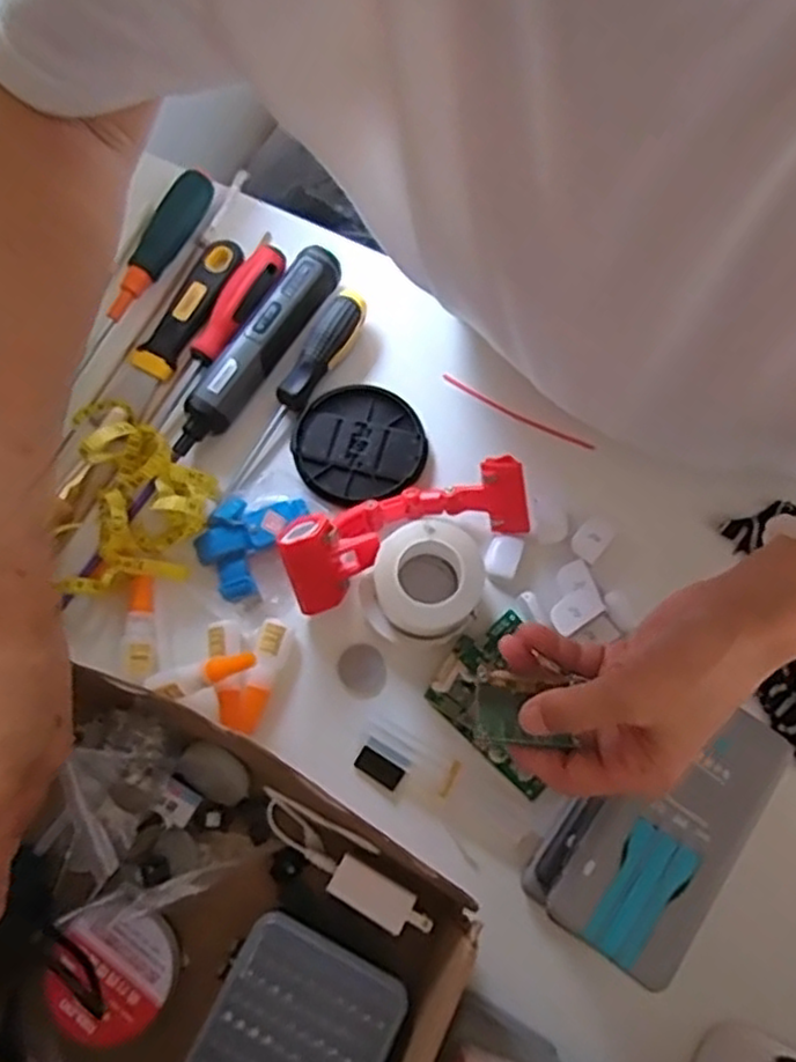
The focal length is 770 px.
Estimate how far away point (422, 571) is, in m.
0.449
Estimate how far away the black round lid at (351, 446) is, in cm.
53.0
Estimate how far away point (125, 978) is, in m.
0.410
